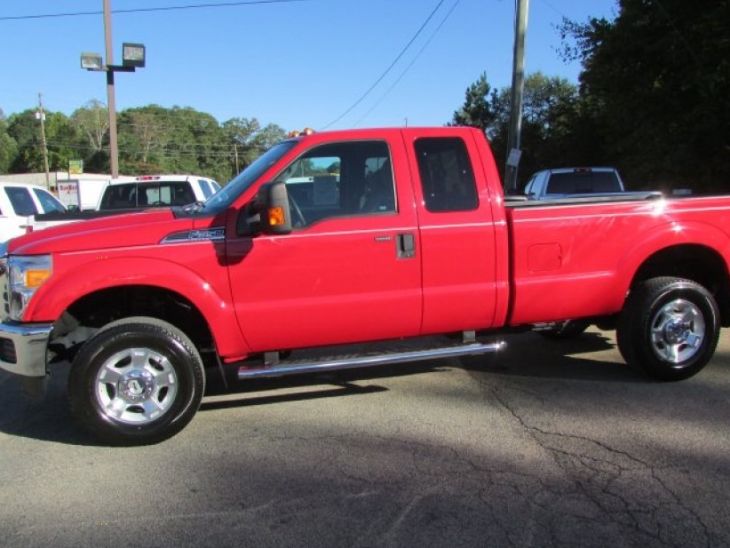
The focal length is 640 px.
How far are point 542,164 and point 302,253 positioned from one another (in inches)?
1502

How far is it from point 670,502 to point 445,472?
120cm

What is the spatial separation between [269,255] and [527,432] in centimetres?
212

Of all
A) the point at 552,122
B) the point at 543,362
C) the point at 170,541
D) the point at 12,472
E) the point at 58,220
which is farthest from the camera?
the point at 552,122

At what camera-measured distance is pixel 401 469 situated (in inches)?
148

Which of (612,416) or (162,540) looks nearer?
(162,540)

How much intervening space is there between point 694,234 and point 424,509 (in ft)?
11.1

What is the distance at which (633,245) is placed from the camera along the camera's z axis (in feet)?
16.6

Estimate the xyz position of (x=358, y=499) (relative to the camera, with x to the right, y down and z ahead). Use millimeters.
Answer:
(-35, 1219, 3416)

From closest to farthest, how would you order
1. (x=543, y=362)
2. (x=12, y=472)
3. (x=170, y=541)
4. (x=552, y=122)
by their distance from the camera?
(x=170, y=541) < (x=12, y=472) < (x=543, y=362) < (x=552, y=122)

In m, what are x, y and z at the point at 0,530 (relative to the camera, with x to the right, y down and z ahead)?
(-1.85, 1.31, 3.24)

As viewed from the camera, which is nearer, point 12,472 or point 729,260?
point 12,472

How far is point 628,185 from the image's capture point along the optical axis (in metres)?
26.3

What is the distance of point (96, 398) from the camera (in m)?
4.15

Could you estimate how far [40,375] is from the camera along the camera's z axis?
4190 mm

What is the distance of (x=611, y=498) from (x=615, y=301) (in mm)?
2221

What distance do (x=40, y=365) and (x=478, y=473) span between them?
287cm

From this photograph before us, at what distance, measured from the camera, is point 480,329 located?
4945 millimetres

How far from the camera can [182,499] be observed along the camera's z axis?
11.5 feet

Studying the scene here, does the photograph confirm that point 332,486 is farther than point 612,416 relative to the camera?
No

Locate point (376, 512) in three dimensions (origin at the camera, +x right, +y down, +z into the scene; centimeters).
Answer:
(6, 123, 328)

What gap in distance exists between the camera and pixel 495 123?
53.9 metres

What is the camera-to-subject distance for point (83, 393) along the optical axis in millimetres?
4121
